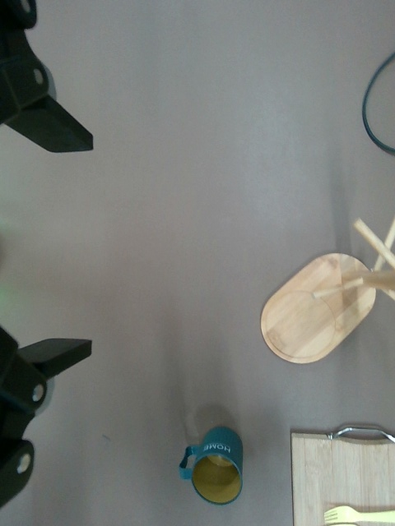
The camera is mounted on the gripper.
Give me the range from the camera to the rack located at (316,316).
About 56.0 cm from the camera.

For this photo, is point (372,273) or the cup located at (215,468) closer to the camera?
It's point (372,273).

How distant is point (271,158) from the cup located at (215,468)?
I'd say 57.6 cm.

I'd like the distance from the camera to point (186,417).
Roughly 60.9 cm from the viewpoint.

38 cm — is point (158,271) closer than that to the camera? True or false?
false

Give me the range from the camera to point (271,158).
Roughly 58.9 cm from the viewpoint.

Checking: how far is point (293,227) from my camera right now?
It's roughly 58.0 cm from the lens.

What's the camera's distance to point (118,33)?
About 64.7 cm.

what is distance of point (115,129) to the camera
It's roughly 64.4 cm from the lens.

